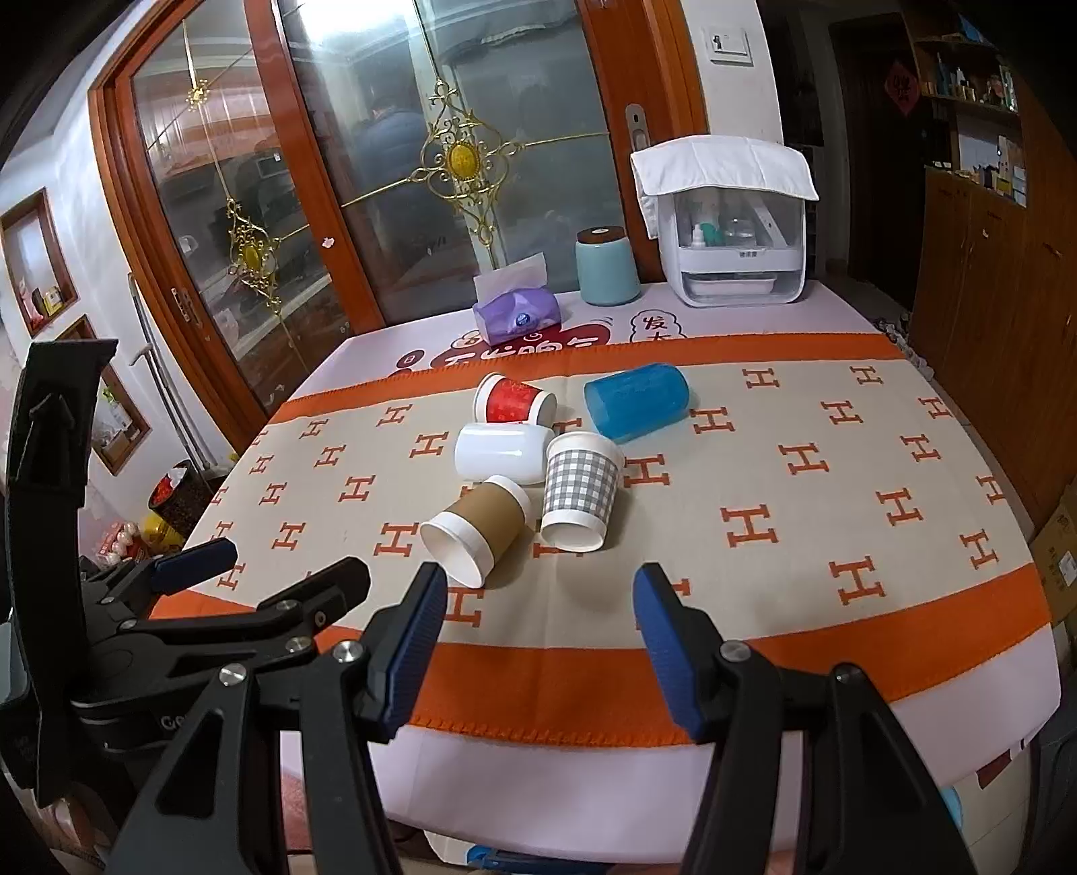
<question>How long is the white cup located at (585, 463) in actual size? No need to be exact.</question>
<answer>It comes to about 11 cm.</answer>
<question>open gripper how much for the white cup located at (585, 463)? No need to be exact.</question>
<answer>About 6 cm, judging by the image.</answer>
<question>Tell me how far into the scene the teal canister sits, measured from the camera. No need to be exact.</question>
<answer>It's roughly 68 cm from the lens.</answer>
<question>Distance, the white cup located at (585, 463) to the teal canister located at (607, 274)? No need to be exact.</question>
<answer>About 48 cm.</answer>
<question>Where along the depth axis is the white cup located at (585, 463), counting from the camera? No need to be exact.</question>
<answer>The camera is 35 cm from the white cup located at (585, 463).</answer>
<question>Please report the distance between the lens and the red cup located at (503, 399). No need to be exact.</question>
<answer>46 cm or so.</answer>
